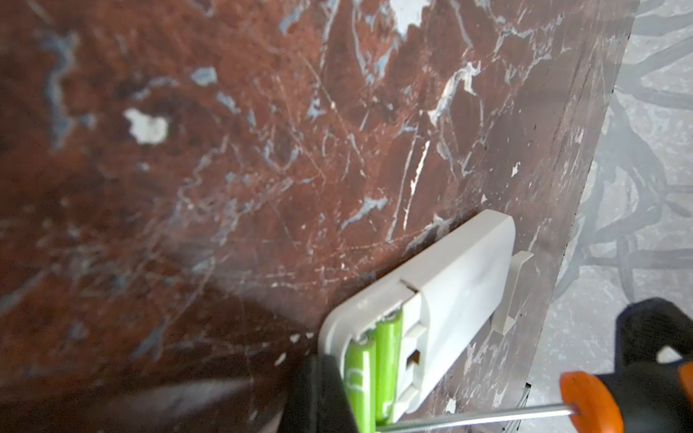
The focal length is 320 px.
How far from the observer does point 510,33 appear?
0.499ft

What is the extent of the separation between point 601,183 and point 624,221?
0.203ft

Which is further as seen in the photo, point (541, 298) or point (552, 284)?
point (552, 284)

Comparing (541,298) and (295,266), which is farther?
(541,298)

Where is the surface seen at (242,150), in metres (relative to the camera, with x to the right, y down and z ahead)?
(-0.021, -0.013, 0.063)

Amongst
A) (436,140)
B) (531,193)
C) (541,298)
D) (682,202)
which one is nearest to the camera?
(436,140)

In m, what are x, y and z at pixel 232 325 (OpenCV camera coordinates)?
(-0.026, 0.023, 0.073)

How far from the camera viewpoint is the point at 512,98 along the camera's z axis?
0.178 m

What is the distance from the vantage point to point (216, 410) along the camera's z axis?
0.251 ft

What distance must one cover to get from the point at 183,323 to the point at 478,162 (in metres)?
0.146

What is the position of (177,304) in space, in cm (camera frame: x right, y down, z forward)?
(-3.3, 1.6, 6.1)

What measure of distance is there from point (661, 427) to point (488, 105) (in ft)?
0.386

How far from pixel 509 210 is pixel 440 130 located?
12.9cm

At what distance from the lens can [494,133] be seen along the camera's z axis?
0.557 feet

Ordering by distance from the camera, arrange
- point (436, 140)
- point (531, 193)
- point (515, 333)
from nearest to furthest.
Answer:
point (436, 140), point (531, 193), point (515, 333)

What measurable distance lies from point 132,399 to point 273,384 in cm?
3.8

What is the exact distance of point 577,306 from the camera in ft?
1.911

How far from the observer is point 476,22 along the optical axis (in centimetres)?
12.4

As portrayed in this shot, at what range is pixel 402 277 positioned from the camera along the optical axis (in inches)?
4.65

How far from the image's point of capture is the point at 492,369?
1.063 feet

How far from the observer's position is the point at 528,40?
174 millimetres

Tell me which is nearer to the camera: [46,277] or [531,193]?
[46,277]

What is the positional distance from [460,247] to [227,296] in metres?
0.104
